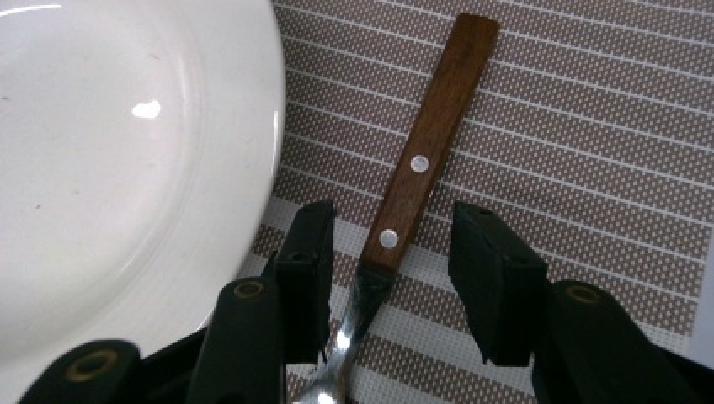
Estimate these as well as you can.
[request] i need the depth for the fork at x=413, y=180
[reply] 4.8 inches
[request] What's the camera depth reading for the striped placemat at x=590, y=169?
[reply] 5.0 inches
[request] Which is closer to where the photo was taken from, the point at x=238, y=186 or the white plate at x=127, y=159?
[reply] the point at x=238, y=186
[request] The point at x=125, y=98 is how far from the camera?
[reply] 5.6 inches
